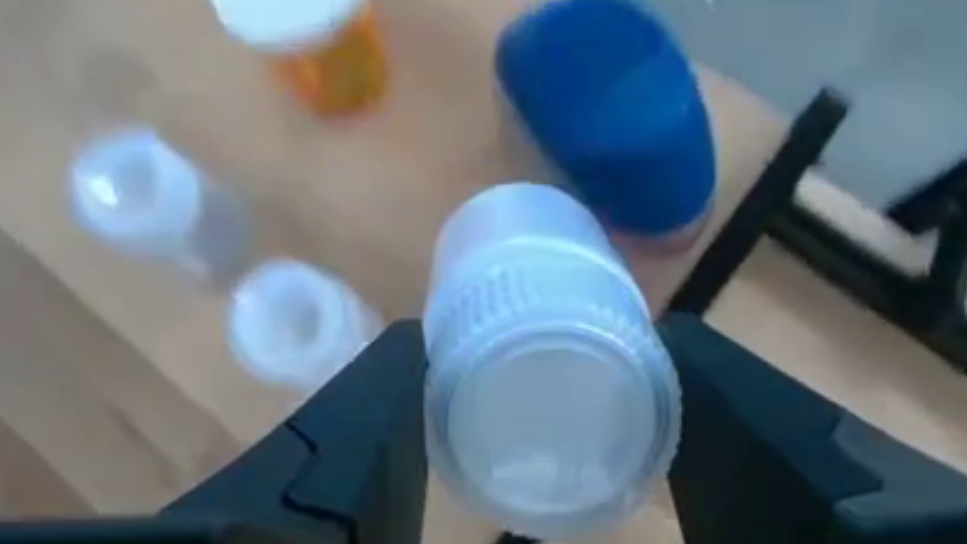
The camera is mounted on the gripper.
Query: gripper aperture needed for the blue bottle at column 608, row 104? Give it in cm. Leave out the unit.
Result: 3.9
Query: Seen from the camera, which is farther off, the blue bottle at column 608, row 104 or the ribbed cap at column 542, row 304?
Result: blue bottle
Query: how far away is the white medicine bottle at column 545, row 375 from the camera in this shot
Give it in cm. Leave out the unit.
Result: 9.1
